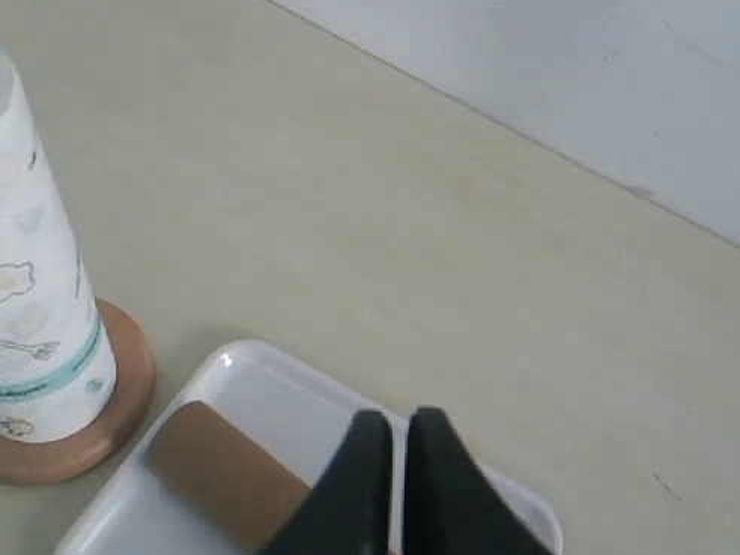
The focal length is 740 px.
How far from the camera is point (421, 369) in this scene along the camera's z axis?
21.40 inches

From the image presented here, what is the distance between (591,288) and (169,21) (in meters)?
0.498

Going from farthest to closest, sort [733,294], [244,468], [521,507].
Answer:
[733,294] > [521,507] > [244,468]

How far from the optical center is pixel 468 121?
0.710 metres

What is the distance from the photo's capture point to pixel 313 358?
0.543m

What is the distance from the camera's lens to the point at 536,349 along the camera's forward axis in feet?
1.836

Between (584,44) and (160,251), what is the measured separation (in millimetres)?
376

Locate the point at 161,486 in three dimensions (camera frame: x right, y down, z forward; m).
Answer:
(-0.129, 0.130, 0.474)

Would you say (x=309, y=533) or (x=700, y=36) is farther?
(x=700, y=36)

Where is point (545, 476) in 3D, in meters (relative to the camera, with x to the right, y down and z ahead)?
(0.118, 0.134, 0.499)

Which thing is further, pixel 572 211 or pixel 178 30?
pixel 178 30

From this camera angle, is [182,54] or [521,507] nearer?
[521,507]

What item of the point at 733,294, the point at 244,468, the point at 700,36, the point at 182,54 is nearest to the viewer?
the point at 244,468

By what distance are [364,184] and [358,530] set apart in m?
0.579

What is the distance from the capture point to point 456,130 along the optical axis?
2.301 ft

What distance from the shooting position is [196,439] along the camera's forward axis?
45.5 centimetres

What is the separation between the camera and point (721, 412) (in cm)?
53.7

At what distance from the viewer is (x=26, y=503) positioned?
1.529 ft

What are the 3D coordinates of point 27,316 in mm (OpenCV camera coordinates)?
(-153, 17, 344)

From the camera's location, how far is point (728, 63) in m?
0.529

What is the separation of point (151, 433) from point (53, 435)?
0.059 m

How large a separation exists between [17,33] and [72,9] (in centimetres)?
6.1

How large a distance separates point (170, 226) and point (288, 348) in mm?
149
